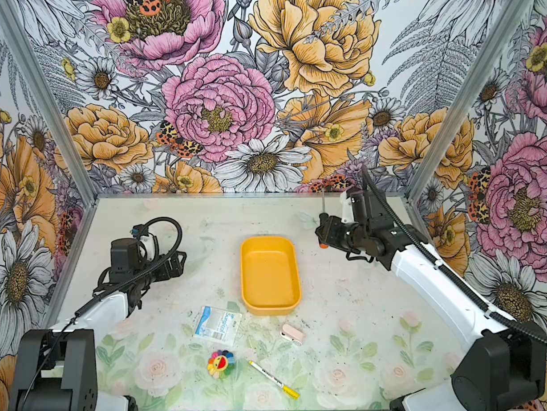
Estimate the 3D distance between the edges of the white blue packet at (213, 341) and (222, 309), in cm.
8.7
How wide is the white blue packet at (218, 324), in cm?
10.9
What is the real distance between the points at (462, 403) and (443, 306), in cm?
13.5
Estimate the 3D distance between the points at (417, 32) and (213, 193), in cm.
78.2
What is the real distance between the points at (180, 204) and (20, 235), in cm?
50.5
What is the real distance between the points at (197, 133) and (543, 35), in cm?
88.2
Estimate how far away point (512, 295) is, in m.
0.84
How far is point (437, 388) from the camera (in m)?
0.56
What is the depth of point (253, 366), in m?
0.85
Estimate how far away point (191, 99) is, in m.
0.99
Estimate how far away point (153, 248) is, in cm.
77.5
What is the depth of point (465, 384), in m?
0.47
